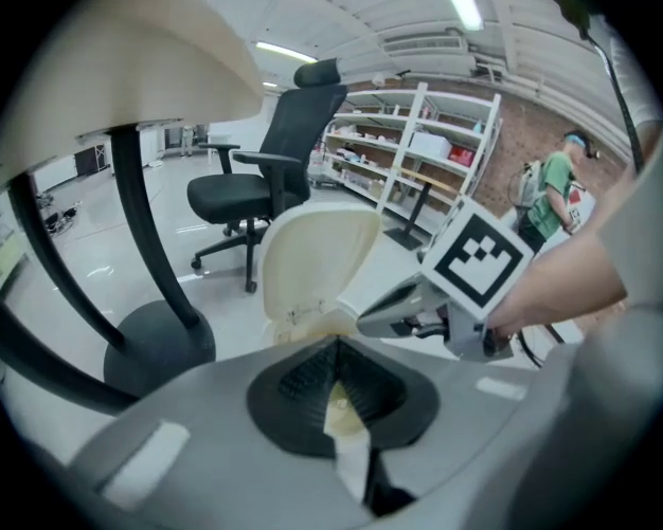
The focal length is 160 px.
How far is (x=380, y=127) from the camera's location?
87.61 inches

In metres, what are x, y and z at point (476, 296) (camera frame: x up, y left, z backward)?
(-0.026, -0.113, -0.098)

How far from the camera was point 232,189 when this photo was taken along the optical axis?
0.557 metres

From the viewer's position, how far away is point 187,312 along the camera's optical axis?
1.571ft

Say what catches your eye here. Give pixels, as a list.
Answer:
- person (553, 195)
- lid (311, 253)

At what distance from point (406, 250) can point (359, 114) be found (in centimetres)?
230.0

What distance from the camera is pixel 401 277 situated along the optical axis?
3.693 feet

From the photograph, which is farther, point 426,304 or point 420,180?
point 420,180

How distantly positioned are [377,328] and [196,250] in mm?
1160

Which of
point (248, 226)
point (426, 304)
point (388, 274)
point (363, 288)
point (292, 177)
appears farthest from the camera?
point (388, 274)

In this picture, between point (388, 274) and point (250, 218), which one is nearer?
point (250, 218)

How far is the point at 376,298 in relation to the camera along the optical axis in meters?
0.919

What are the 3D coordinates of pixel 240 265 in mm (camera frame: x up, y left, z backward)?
(-3, 533, -866)

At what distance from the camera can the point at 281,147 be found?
65.7cm

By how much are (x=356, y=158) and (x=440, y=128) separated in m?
1.384

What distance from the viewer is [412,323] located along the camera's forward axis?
16.6cm

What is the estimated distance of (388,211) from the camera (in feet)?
7.678

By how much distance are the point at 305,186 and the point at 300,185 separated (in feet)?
0.082
